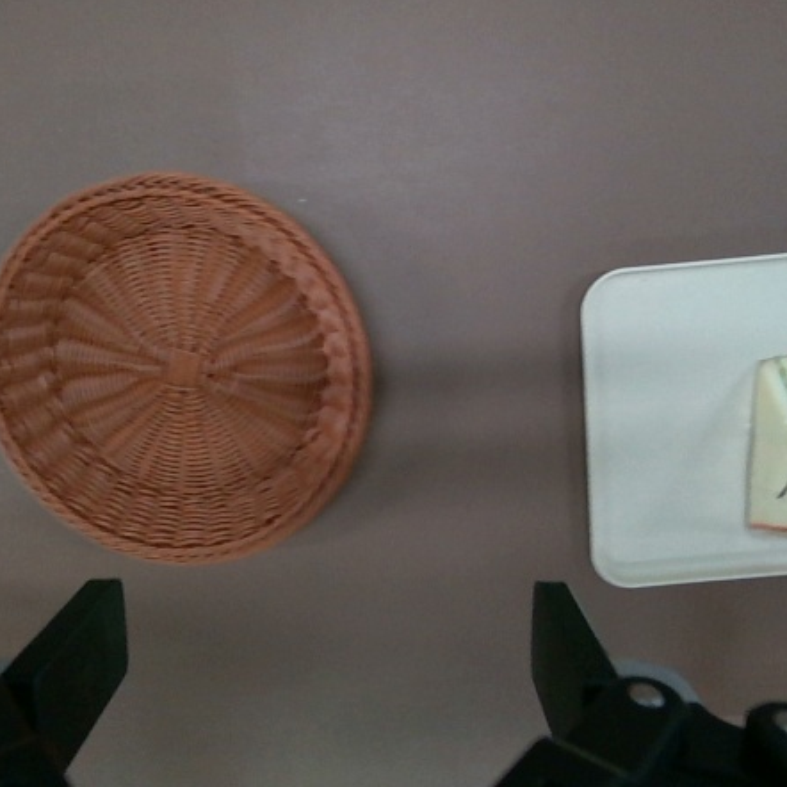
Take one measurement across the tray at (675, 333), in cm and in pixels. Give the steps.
Physical size ≈ 26.5 cm
Opposite edges: (759, 257), (784, 573)
Apparent size = √((784 - 759)² + (573 - 257)²) = 317 px
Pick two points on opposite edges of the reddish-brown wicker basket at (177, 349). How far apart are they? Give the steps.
Physical size ≈ 29.1 cm
Opposite edges: (175, 175), (175, 561)
Apparent size = 561 - 175 = 386 px
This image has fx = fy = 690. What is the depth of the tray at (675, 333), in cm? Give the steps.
Distance from the camera = focal length × physical size / apparent size = 690 × 26.5 / 317 = 57.7 cm
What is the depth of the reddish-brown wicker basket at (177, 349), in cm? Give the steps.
Distance from the camera = focal length × physical size / apparent size = 690 × 29.1 / 386 = 52.0 cm
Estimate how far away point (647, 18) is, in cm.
50.2
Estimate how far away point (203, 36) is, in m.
0.51
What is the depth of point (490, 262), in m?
0.54
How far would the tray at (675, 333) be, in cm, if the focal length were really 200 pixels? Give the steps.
Distance from the camera = focal length × physical size / apparent size = 200 × 26.5 / 317 = 16.7 cm
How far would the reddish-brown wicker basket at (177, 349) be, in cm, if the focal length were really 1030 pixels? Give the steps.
Distance from the camera = focal length × physical size / apparent size = 1030 × 29.1 / 386 = 77.7 cm
